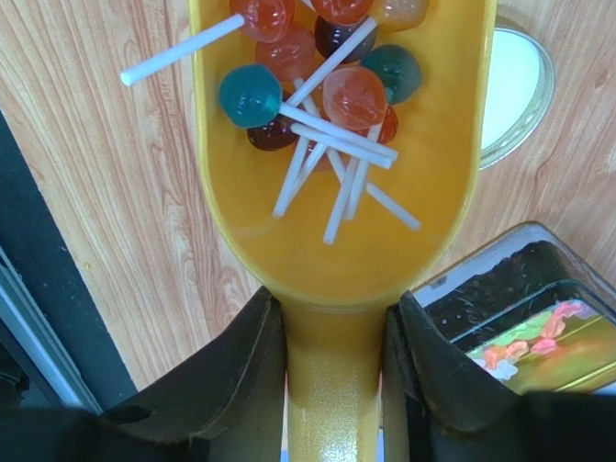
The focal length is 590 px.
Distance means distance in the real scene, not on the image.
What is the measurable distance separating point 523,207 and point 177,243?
0.20 metres

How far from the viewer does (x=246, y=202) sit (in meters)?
0.13

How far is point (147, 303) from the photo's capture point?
0.35 metres

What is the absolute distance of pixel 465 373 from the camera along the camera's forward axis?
0.281 ft

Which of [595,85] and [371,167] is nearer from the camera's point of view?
[371,167]

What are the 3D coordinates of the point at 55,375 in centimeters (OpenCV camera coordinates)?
(-16.6, 9.5, 39.7)

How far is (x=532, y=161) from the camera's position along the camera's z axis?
310mm

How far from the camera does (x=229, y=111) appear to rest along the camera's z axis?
0.12m

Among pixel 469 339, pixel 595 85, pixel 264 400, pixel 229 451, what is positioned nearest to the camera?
pixel 229 451

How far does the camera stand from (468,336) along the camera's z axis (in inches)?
13.69

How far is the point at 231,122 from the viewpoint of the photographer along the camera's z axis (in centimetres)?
12.5

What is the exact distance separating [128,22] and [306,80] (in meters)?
0.12

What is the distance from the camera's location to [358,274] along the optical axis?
0.409 ft

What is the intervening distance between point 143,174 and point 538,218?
0.748ft

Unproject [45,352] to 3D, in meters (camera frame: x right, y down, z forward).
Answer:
(-0.164, 0.076, 0.377)

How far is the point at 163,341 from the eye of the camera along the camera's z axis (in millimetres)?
382

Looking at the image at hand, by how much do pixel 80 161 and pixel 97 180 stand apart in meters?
0.01

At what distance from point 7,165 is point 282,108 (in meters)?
0.20

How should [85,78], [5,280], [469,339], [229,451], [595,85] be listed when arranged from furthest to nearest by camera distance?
1. [469,339]
2. [5,280]
3. [595,85]
4. [85,78]
5. [229,451]

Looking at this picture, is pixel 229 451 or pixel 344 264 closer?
pixel 229 451

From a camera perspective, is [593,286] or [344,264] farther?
[593,286]

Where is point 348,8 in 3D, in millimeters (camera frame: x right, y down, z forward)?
(8, -44, 117)

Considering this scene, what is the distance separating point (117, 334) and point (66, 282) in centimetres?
4.6
